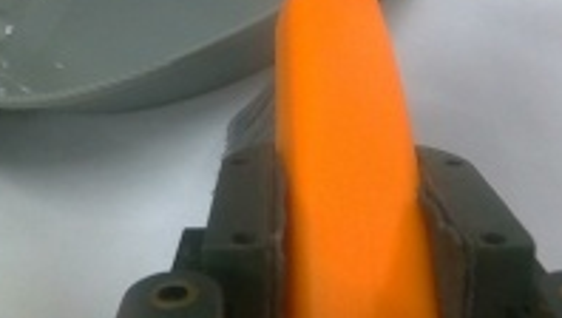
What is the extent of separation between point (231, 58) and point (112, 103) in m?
0.040

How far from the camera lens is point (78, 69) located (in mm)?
231

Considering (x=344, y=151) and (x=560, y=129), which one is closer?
(x=344, y=151)

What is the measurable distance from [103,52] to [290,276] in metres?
0.173

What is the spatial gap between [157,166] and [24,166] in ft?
0.174

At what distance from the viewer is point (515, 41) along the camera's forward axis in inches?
6.96

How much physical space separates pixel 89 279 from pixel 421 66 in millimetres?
114

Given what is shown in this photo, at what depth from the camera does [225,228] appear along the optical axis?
0.257 ft

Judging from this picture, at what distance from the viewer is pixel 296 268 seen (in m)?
0.084

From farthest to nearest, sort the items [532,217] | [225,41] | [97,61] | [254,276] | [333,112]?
[97,61] > [225,41] > [532,217] > [333,112] > [254,276]

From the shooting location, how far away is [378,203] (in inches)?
3.48

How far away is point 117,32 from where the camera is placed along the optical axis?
9.30 inches

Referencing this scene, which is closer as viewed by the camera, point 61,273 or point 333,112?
point 333,112

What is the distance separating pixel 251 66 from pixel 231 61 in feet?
0.037

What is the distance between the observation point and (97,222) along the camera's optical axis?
0.186m

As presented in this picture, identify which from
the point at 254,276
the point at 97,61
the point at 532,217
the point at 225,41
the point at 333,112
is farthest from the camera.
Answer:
the point at 97,61

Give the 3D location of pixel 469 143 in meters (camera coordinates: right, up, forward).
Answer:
(0.050, 0.004, 0.161)

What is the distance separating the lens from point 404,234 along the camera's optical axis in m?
0.086

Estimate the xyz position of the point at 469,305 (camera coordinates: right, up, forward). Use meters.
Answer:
(0.023, -0.018, 0.074)

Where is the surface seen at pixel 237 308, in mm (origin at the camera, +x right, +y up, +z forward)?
(-5, -18, 75)

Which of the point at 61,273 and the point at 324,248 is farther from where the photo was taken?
the point at 61,273

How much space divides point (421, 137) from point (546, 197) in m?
0.036

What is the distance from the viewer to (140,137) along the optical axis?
0.660 feet
